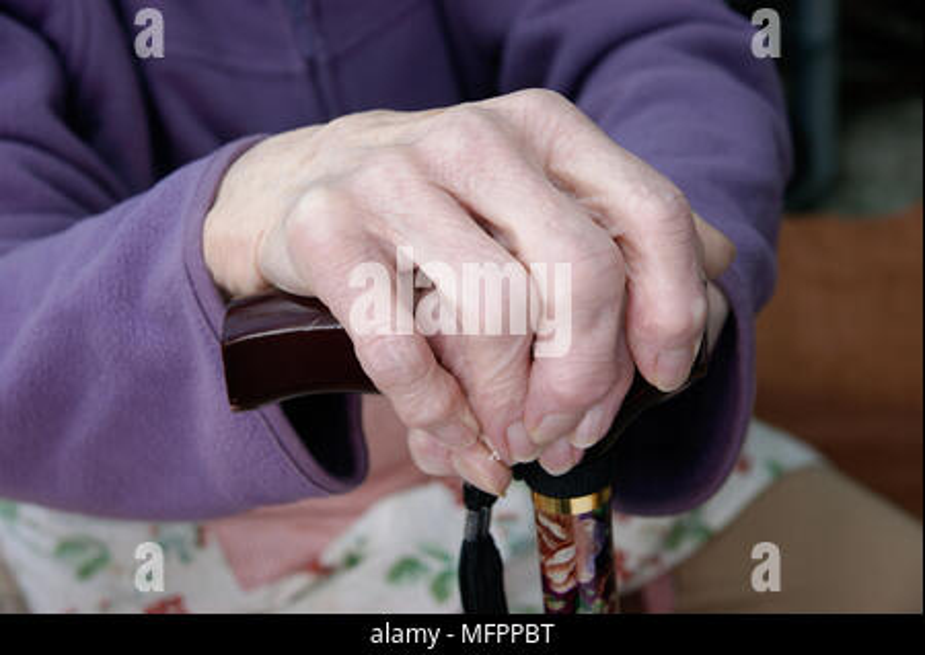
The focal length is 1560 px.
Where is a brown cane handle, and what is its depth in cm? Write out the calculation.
Pixel: (321, 354)
Edges: (223, 345), (695, 378)
Apparent span = sqrt((695 - 223)^2 + (378 - 345)^2) = 473 px
True span: about 12.0 cm
Distance from the camera = focal length * true span / apparent span = 1560 * 12.0 / 473 = 39.6 cm
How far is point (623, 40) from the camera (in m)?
0.572
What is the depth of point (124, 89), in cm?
54.2
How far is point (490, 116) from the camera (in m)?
0.389
